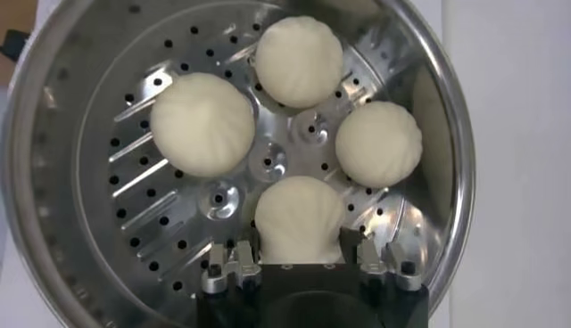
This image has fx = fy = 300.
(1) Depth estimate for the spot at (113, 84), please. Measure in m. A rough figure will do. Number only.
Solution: 0.23
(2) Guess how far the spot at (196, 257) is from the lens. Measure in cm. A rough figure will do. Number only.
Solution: 23
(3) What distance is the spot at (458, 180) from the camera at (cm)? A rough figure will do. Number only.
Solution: 23
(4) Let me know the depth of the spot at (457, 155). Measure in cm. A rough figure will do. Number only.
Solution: 23
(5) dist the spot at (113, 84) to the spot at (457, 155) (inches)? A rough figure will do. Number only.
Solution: 11
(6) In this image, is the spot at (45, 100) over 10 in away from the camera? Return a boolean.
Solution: false
